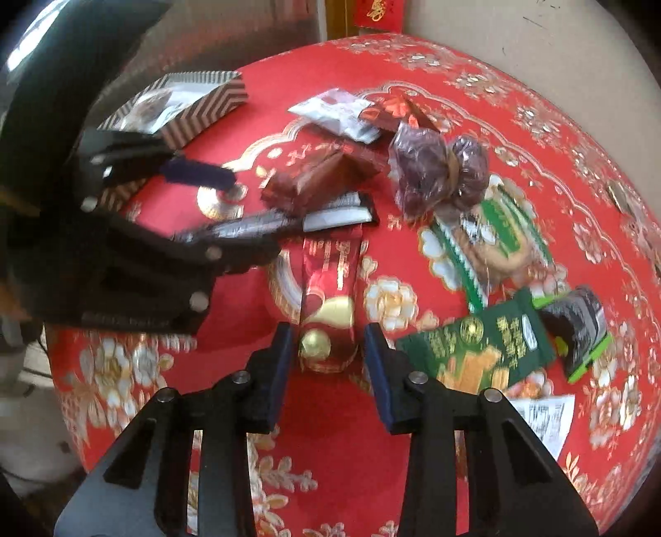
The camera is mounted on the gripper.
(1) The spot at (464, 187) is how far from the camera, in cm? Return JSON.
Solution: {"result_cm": 13.8}
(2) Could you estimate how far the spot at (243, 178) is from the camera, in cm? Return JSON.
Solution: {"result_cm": 17.8}
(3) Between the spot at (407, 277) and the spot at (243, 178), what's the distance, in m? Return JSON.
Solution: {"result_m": 0.138}
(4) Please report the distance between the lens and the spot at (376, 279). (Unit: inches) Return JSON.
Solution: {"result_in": 5.5}
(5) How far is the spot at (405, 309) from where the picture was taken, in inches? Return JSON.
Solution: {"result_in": 5.2}
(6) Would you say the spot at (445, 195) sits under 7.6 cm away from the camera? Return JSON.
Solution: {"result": false}
